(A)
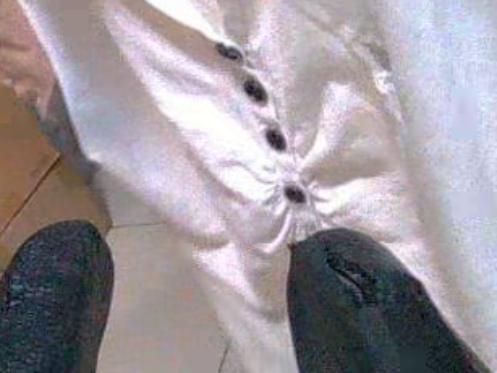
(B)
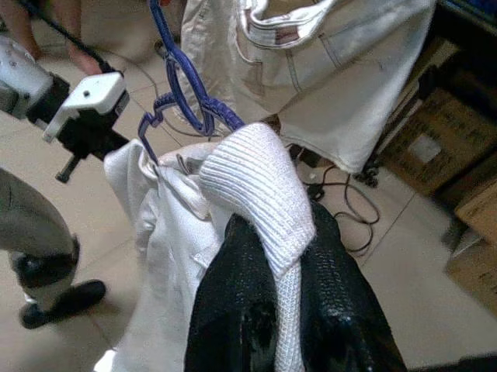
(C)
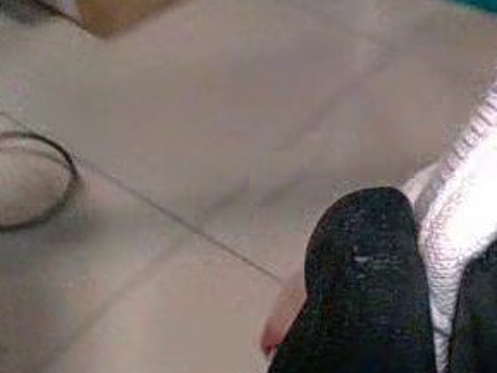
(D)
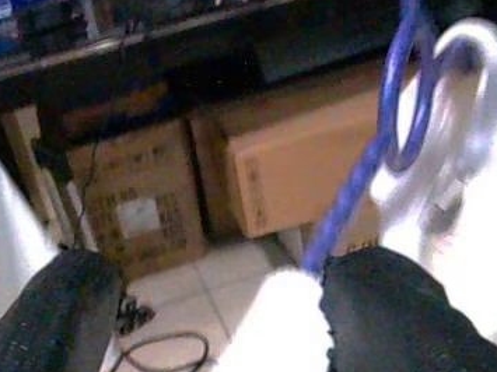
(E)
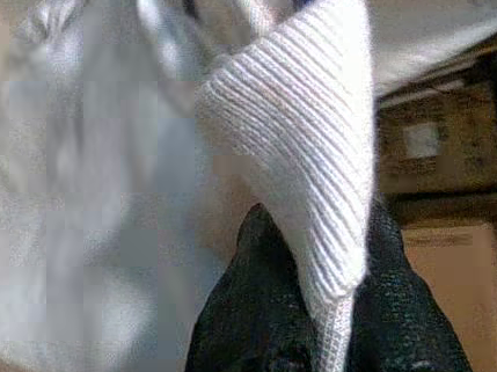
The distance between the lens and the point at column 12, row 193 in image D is 0.538 m.
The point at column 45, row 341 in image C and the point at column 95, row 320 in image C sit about 0.058 m from each other.
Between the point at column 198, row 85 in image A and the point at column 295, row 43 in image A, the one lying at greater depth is the point at column 198, row 85 in image A.
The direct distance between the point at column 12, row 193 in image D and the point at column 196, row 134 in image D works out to 0.815 m.
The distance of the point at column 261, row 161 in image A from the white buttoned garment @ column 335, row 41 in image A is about 0.083 m.
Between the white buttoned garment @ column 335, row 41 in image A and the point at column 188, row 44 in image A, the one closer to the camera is the white buttoned garment @ column 335, row 41 in image A.
